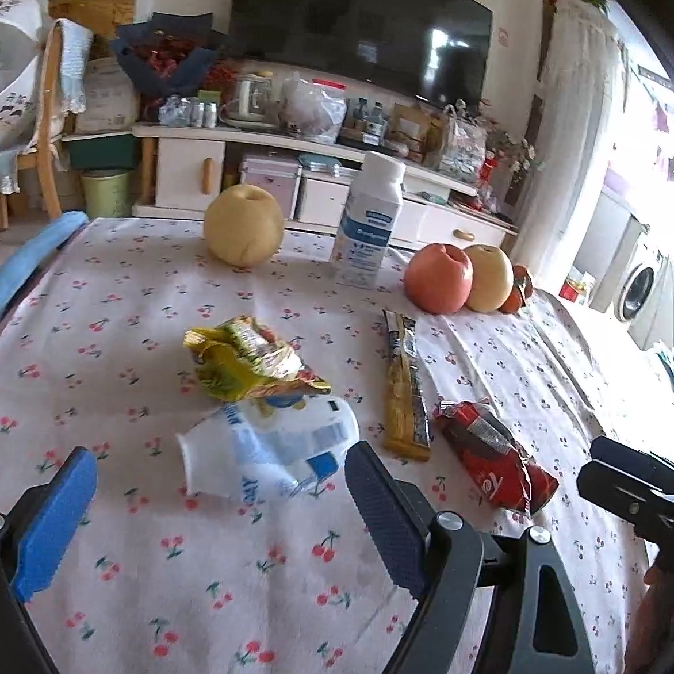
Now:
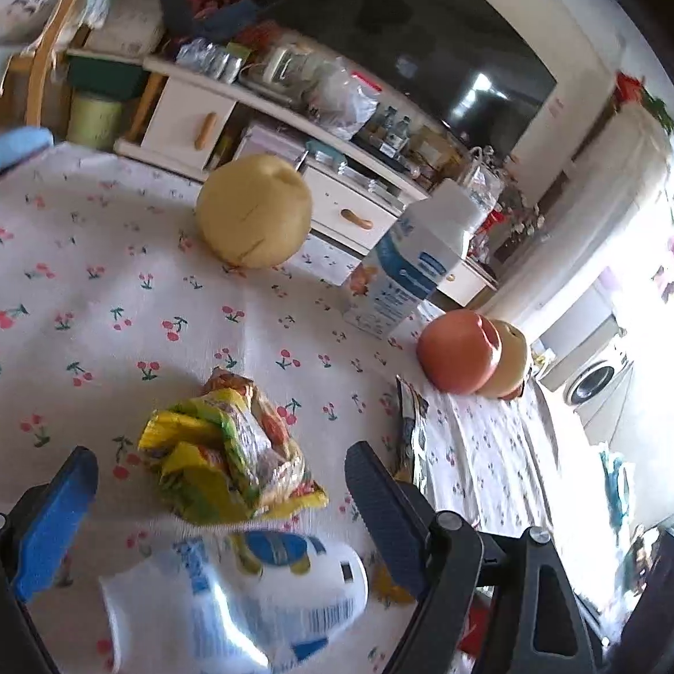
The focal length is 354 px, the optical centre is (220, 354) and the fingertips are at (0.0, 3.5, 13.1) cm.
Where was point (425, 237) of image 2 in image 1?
[365, 200]
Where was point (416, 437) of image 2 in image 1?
[403, 342]
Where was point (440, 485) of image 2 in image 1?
[441, 377]
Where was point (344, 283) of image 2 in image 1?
[330, 258]
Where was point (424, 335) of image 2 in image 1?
[405, 276]
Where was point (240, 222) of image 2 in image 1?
[232, 235]
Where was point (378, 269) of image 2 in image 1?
[343, 236]
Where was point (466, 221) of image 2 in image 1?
[391, 176]
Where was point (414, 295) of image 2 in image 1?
[377, 245]
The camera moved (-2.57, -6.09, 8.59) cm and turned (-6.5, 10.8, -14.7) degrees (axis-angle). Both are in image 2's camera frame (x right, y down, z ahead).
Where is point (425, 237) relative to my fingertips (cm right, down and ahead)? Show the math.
In image 1: (365, 200)
Lens distortion: large, but it mostly cancels out here
With the camera's turn undone = (365, 200) rotated by (6.5, -10.8, 14.7) degrees = (335, 196)
Shift in x = 335 - 425 = -90 px
Pixels from centre = 335 - 220 = 115 px
Depth = (focal length · move right - pixels from centre · move ahead) / shift = (354 · (-2.57) - 115 · 8.59) / (-90) = (-909.78 - 987.85) / (-90) = -1897.63 / (-90) = 21.1 cm
Right of the camera ≈ 14.7 cm
Down from the camera ≈ -8.3 cm
Offset = (right, down, depth) - fingertips = (14.7, -8.3, 21.1) - (0.0, 3.5, 13.1) = (14.7, -11.8, 8.0) cm
Between the fingers? no
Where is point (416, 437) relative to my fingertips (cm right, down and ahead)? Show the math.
In image 1: (403, 342)
Lens distortion: too large to triangulate
Depth ≈ 19.3 cm
Right of the camera ≈ 12.3 cm
Down from the camera ≈ 5.3 cm
Offset = (right, down, depth) - fingertips = (12.3, 5.3, 19.3) - (0.0, 3.5, 13.1) = (12.3, 1.8, 6.2) cm
Between the fingers? no
